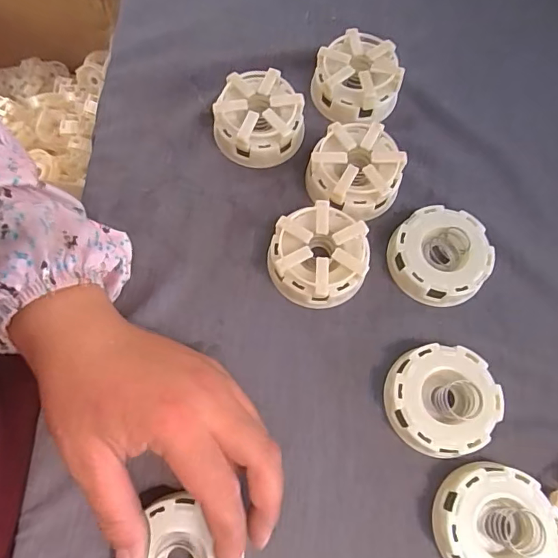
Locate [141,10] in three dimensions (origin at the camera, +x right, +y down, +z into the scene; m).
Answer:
(-0.115, -0.224, 0.397)

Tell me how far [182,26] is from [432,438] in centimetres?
36.3

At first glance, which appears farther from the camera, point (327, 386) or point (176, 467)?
point (327, 386)

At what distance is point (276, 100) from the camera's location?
1.115 feet

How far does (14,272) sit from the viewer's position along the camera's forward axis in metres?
0.247

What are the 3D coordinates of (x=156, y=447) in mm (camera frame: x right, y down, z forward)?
(-58, 79, 224)

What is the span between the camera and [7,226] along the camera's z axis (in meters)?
0.261

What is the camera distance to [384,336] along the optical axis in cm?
31.3

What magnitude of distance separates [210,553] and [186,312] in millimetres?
140

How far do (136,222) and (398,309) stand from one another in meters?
0.192

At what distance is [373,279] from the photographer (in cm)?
32.4

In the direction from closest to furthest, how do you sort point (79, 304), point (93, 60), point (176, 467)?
point (176, 467) → point (79, 304) → point (93, 60)

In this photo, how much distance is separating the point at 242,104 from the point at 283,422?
0.718 feet

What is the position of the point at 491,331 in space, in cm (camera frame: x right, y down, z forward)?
(13.9, 3.4, 31.1)

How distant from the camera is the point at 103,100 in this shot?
367 millimetres

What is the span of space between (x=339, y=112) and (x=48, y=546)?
0.340 m

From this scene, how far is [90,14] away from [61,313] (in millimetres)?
985

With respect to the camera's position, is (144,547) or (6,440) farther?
(6,440)

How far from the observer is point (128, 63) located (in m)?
0.379

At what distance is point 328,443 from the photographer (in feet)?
0.955

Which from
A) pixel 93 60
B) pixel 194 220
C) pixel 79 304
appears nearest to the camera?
pixel 79 304

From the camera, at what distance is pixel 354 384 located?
0.998 ft

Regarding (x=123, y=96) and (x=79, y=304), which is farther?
(x=123, y=96)
